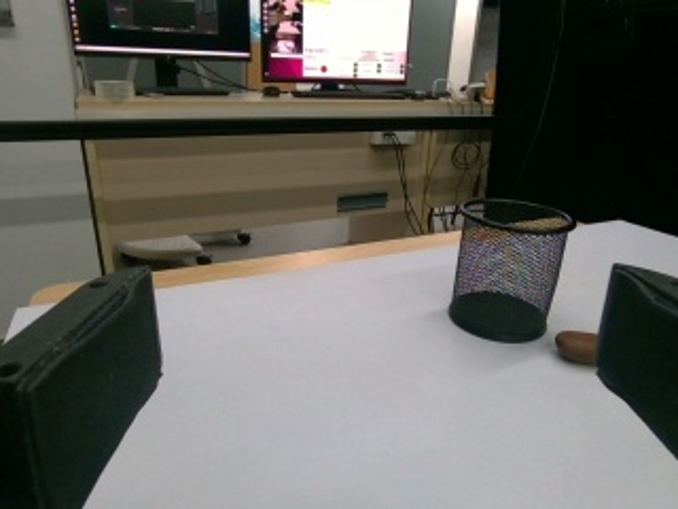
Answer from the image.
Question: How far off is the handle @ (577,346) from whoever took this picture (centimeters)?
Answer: 34.3

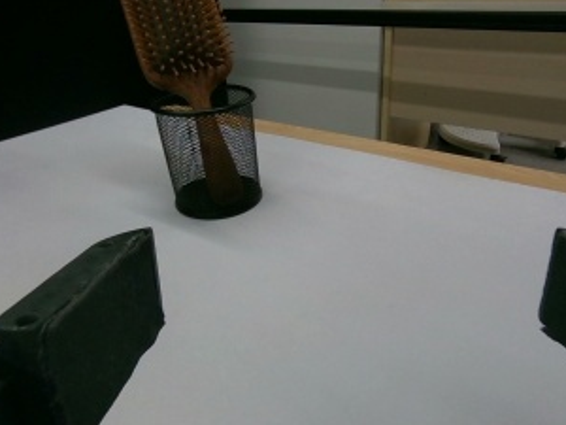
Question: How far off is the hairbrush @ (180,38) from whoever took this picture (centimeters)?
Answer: 35.6

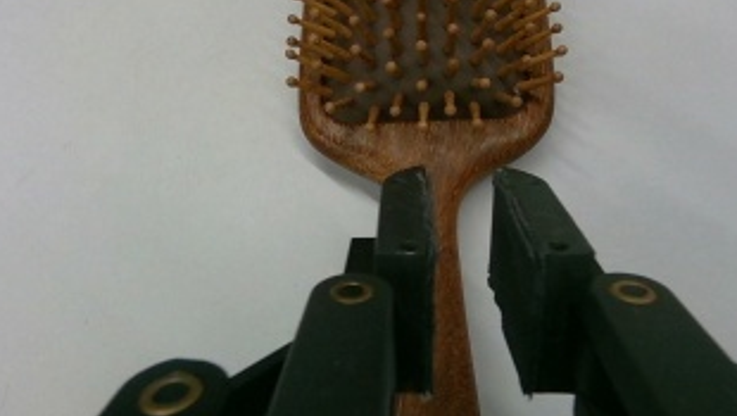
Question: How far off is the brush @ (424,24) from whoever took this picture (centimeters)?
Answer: 15.9

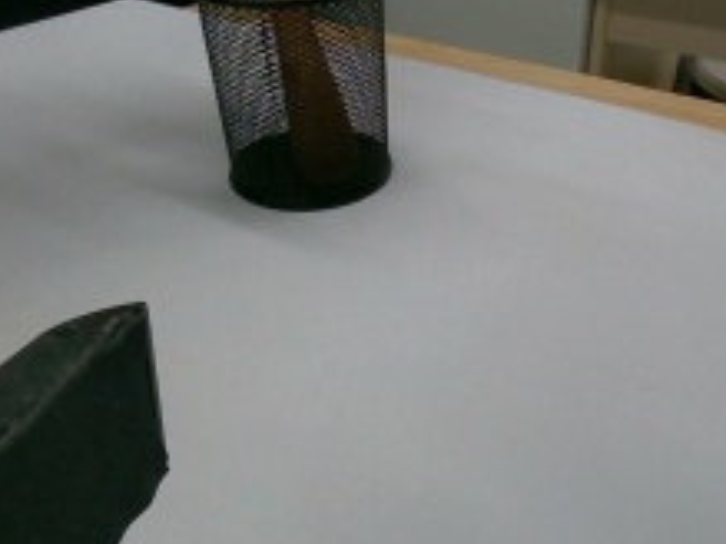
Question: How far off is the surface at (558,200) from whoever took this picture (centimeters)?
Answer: 34.5

